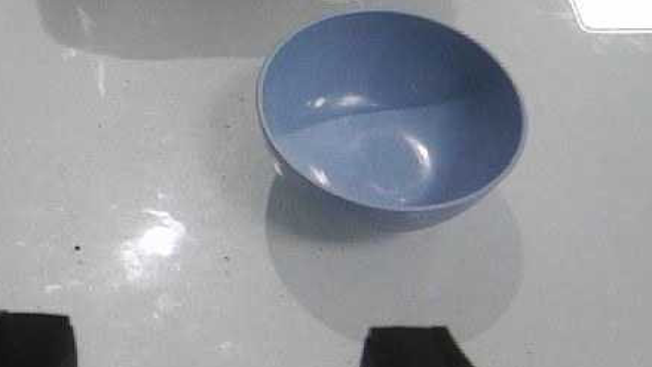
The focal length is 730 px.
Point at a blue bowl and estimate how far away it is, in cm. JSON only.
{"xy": [386, 109], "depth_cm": 42.4}
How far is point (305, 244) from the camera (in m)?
0.381
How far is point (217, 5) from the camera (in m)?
0.482
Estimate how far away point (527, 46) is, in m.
0.467
